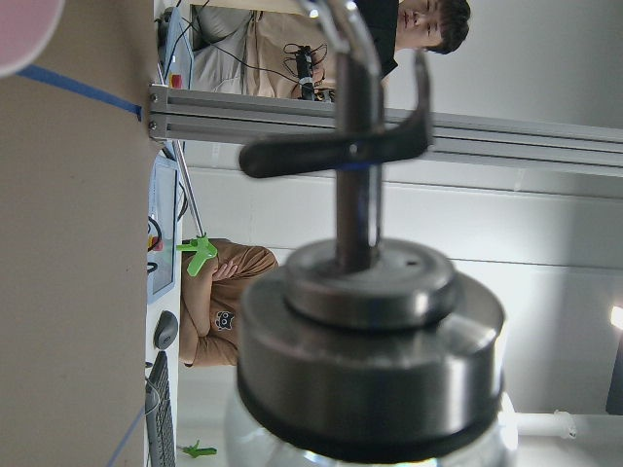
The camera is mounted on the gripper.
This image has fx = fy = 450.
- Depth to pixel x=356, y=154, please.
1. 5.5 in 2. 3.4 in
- 1. 5.5 in
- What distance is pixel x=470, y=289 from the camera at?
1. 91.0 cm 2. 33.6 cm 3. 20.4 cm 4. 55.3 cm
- 3. 20.4 cm
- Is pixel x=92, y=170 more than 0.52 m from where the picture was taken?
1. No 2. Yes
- 1. No
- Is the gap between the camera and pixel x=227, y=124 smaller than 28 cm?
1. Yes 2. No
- 2. No
